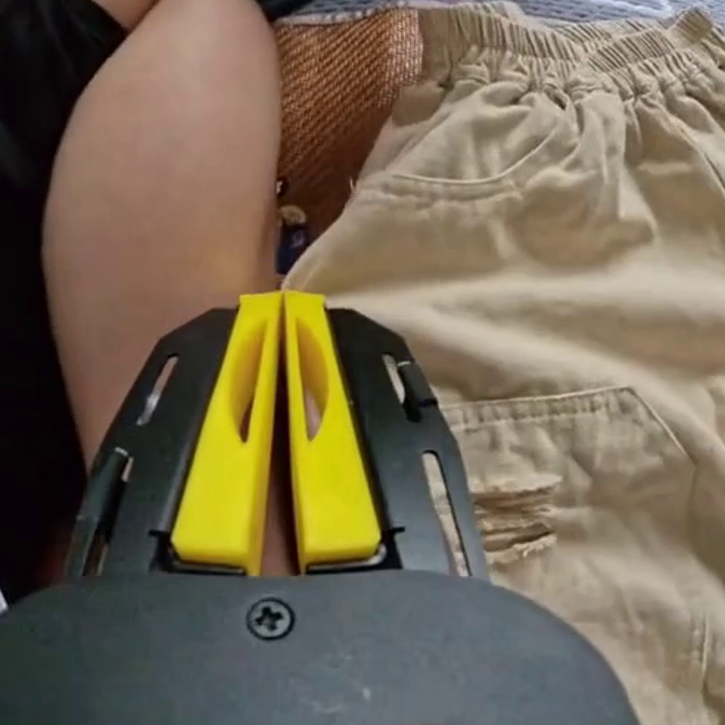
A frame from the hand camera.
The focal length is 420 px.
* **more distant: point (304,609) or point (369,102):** point (369,102)
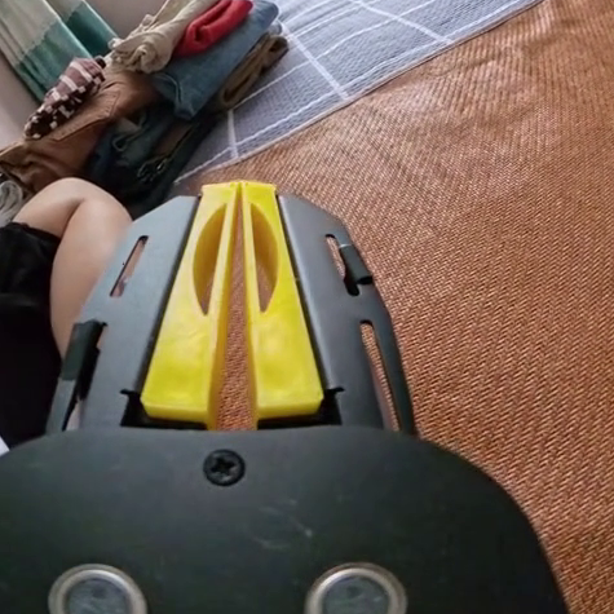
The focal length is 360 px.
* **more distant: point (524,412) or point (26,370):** point (26,370)
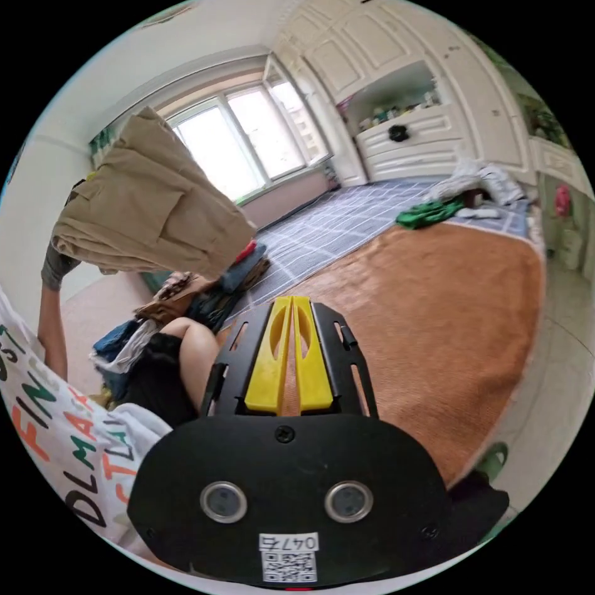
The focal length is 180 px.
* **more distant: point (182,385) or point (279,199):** point (279,199)
